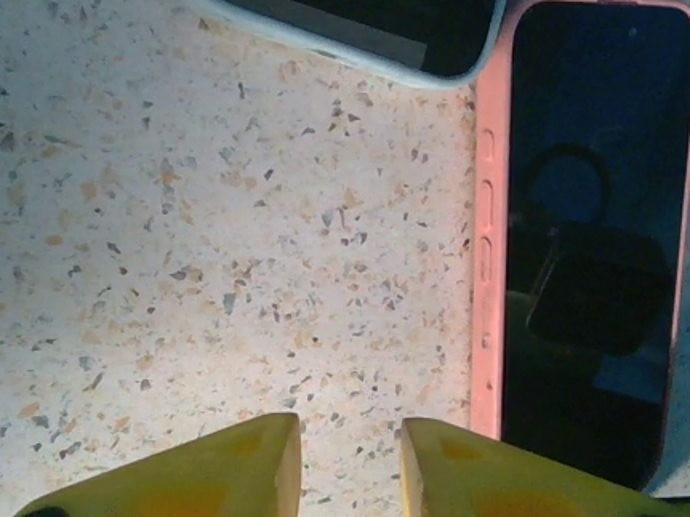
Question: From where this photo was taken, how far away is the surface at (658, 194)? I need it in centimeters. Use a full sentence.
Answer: The range from the camera to the surface at (658, 194) is 17.2 cm.

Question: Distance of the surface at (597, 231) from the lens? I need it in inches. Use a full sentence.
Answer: Seen from the camera, the surface at (597, 231) lies at a depth of 6.5 in.

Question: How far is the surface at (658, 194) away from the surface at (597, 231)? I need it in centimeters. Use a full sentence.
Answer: The actual distance between the surface at (658, 194) and the surface at (597, 231) is close to 2.4 cm.

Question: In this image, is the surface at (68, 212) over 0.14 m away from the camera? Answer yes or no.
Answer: No.

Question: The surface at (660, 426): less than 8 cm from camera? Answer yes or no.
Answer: No.

